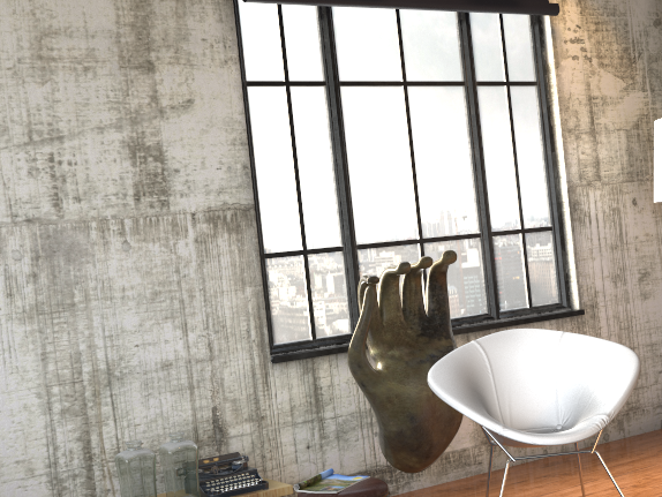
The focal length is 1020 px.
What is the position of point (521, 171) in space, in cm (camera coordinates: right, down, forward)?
(134, -54, 724)

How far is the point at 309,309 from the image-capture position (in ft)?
20.5

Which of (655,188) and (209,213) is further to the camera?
(655,188)

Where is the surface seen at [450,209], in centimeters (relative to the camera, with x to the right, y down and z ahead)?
(80, -26, 688)

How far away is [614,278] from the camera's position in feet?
24.6

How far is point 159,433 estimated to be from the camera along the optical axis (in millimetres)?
5576

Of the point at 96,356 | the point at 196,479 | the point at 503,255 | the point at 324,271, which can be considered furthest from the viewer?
the point at 503,255

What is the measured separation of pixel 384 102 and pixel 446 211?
848 mm

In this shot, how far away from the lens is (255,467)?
5.87 metres

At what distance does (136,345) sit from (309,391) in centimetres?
113

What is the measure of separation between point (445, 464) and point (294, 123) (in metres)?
2.38

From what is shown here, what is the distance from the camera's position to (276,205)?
6181 millimetres

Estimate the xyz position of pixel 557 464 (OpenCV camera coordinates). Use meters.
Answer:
(1.51, 1.43, 6.80)

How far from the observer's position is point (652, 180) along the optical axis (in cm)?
778

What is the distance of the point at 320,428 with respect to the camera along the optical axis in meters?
6.12

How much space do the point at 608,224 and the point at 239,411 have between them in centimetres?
324

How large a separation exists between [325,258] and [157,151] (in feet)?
4.23

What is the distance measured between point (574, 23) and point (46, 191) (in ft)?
13.4

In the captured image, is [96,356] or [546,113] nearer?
[96,356]

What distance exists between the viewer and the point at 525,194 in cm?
724

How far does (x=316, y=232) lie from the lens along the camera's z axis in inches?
249

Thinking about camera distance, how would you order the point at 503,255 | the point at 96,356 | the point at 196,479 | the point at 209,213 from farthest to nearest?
the point at 503,255 → the point at 209,213 → the point at 96,356 → the point at 196,479

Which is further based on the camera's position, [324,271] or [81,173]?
[324,271]
